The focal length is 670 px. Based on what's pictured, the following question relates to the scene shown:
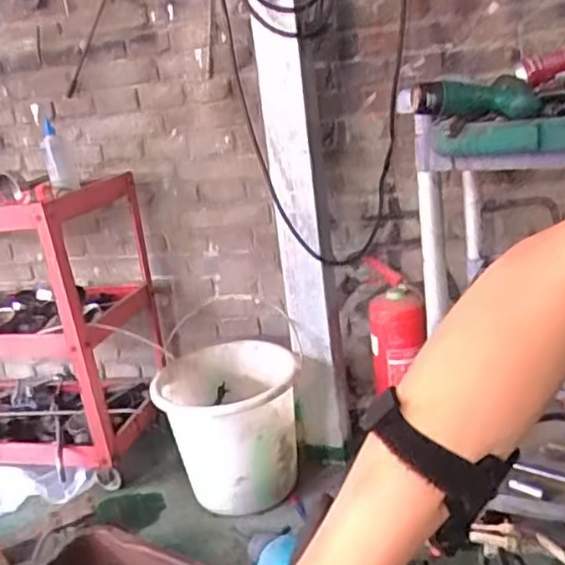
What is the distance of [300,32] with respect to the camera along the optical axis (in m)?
1.451

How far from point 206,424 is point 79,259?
812 millimetres

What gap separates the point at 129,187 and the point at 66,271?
312 mm

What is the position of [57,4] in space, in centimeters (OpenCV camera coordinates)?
(-62.9, -77.6, 185.4)

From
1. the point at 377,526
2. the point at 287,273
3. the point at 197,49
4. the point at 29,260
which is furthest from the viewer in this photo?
the point at 29,260

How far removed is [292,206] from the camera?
153.7cm

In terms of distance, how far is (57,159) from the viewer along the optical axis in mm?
1637

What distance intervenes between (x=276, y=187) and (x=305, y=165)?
0.300ft

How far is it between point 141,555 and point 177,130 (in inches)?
42.50

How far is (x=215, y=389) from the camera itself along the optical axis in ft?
5.387

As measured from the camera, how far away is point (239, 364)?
1710 millimetres

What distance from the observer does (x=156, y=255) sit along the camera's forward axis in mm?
1921

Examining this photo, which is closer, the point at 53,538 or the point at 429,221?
the point at 429,221

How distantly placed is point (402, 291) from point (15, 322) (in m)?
0.988

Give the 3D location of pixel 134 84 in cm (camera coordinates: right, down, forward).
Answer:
(-40.7, -54.3, 182.6)

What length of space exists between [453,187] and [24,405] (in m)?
1.377

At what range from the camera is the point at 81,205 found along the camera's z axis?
1.555 metres

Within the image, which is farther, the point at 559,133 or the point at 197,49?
the point at 197,49

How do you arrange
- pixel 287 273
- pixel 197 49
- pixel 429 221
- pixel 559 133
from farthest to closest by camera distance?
pixel 197 49 → pixel 287 273 → pixel 429 221 → pixel 559 133

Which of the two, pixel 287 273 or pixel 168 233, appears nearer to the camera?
pixel 287 273

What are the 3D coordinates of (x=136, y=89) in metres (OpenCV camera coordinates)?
(-0.402, -0.530, 1.823)

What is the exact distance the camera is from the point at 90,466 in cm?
166.5

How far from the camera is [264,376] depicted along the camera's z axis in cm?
170.6
